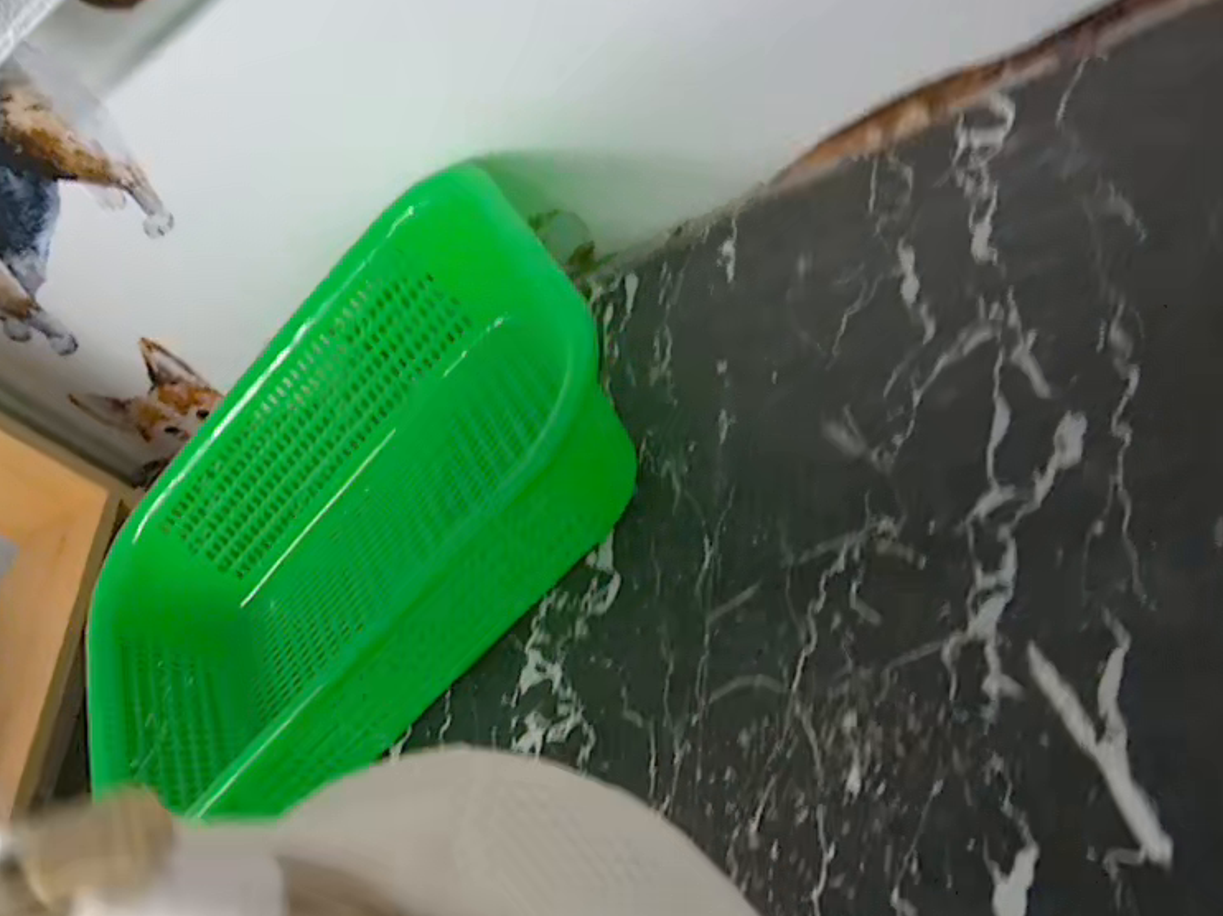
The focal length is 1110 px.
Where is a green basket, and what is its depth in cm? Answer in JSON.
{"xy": [396, 485], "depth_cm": 72.7}
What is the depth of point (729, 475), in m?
0.544
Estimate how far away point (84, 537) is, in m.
0.858
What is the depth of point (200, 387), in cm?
93.0
